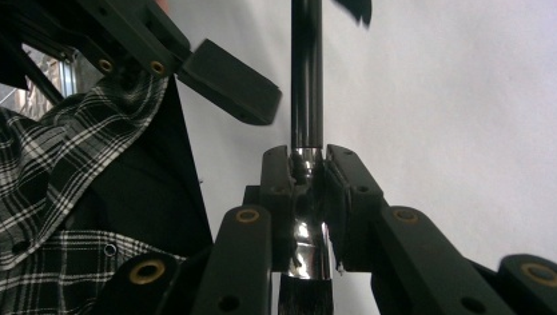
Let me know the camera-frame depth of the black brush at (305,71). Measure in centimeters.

8.9 centimeters

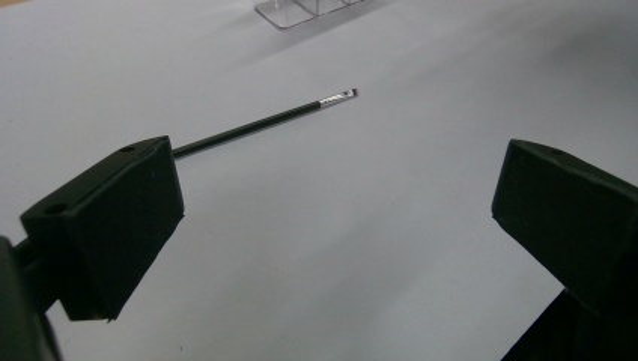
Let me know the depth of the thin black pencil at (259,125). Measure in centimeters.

23.8 centimeters

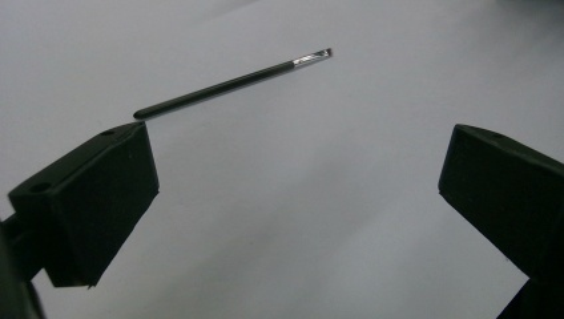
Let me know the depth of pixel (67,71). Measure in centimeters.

19.7 centimeters

